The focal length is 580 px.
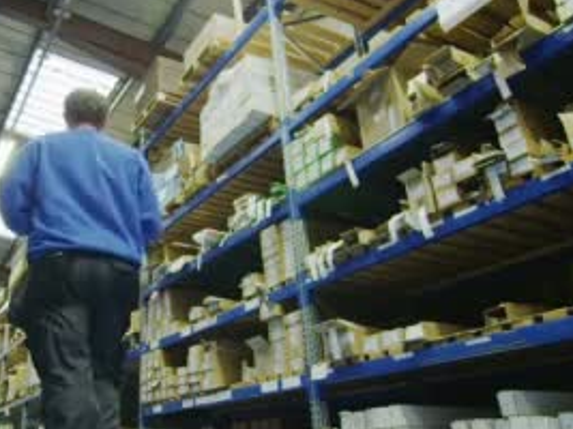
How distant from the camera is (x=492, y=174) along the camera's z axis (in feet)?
11.3

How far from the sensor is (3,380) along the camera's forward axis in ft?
37.8

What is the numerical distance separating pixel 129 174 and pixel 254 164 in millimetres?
2970

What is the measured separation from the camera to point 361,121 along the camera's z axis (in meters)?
4.42

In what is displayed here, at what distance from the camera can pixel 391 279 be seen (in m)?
4.52

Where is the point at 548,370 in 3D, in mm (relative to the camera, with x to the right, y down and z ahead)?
(1673, 1043, 4429)

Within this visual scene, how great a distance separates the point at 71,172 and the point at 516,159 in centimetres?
227

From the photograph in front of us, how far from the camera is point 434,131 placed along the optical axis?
4.02 metres

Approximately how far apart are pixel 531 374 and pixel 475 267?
2.67 feet

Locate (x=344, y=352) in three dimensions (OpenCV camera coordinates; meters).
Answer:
(0.34, 0.89, 3.96)

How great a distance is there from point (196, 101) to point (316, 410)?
4036mm

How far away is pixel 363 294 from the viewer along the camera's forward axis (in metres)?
4.79

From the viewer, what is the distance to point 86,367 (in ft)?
6.43

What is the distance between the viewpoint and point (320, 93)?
474 cm

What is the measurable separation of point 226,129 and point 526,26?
2.78 m

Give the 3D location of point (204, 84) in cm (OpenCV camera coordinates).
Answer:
(-91, -141, 633)

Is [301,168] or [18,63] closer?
[301,168]

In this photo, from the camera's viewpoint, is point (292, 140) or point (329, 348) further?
point (292, 140)

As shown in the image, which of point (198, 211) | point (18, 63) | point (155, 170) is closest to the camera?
point (198, 211)

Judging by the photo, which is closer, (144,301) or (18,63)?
(144,301)

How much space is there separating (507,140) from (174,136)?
4.93 m

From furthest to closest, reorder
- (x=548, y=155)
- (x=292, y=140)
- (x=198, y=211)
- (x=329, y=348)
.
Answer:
(x=198, y=211)
(x=292, y=140)
(x=329, y=348)
(x=548, y=155)

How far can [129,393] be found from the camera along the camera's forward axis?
353 inches
